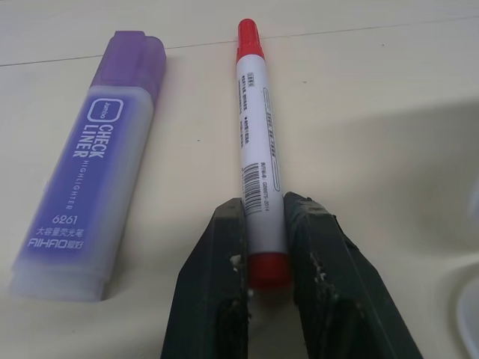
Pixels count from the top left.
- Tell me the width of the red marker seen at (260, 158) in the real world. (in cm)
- 1.3 centimeters.
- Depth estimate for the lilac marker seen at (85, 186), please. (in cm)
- 9.1 centimeters.
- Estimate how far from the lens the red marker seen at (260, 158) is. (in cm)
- 10.3 centimeters.
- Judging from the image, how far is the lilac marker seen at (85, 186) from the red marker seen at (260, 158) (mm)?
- 57 millimeters.
